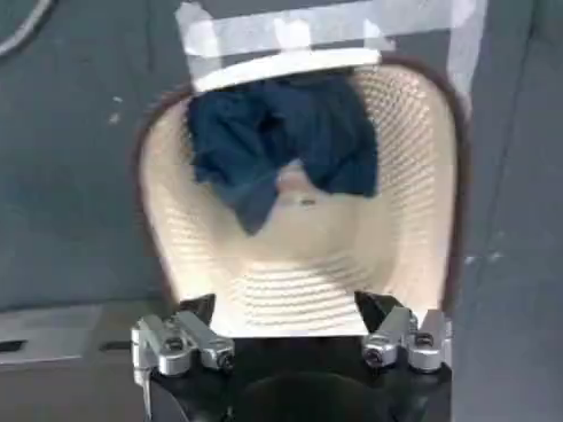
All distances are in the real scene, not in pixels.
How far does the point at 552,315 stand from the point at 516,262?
205 millimetres

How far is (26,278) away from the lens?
58.8cm

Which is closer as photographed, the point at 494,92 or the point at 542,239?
the point at 494,92

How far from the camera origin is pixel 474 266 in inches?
27.24

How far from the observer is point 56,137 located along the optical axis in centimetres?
48.3

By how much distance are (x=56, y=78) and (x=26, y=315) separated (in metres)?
0.397

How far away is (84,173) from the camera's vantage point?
1.683ft

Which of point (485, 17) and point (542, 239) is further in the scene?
point (542, 239)

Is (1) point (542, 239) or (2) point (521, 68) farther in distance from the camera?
(1) point (542, 239)

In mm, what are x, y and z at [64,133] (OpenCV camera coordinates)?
(-283, -101, 481)

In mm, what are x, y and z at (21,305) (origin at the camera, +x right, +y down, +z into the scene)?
(-436, 158, 614)

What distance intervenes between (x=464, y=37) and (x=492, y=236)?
1.131 ft

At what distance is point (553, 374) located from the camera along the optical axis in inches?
35.30

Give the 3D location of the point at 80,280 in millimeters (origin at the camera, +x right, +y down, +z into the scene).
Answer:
(-327, 113, 603)

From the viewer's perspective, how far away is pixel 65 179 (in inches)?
20.21

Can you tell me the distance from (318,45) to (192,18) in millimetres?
153

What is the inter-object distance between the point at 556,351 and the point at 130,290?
919 millimetres

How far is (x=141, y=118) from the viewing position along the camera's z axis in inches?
19.12

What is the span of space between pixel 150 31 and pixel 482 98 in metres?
0.443

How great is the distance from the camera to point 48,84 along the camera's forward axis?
450mm

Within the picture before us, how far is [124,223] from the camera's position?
1.836ft
